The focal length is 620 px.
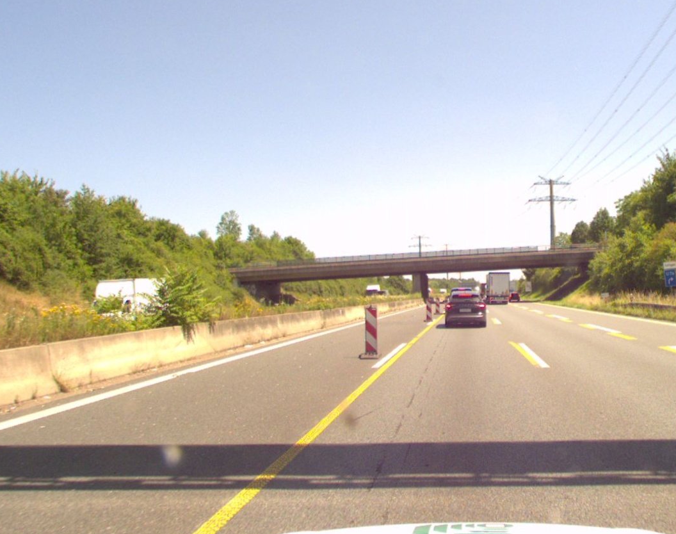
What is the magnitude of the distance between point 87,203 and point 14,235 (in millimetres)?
8950

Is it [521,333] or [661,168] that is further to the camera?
[661,168]

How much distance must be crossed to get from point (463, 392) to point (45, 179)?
206 ft

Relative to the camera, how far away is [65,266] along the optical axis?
57.9 metres

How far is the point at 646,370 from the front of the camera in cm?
1079

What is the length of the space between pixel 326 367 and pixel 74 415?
532cm

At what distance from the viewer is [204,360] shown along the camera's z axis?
49.8 feet

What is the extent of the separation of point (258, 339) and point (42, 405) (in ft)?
34.2

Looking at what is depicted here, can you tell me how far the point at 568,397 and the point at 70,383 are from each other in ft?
26.0

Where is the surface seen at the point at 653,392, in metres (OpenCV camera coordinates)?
(4.68, 1.84, 8.39)

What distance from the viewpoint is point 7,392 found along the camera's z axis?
32.4 feet

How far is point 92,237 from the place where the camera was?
201 feet

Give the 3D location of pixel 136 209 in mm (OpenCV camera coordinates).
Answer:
(-22957, -6723, 80975)

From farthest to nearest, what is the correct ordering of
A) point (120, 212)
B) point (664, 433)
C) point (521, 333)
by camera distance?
point (120, 212)
point (521, 333)
point (664, 433)

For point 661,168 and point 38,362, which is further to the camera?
point 661,168

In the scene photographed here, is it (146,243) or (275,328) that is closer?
(275,328)

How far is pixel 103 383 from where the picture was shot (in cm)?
1169

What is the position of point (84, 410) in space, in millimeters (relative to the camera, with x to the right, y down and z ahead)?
(-3291, 1928, 9159)

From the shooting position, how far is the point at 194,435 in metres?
7.19

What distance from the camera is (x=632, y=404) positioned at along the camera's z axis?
7683mm

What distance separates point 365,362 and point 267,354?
3457mm

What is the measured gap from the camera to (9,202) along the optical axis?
5799cm

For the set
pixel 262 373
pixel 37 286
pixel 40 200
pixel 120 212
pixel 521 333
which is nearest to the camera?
pixel 262 373
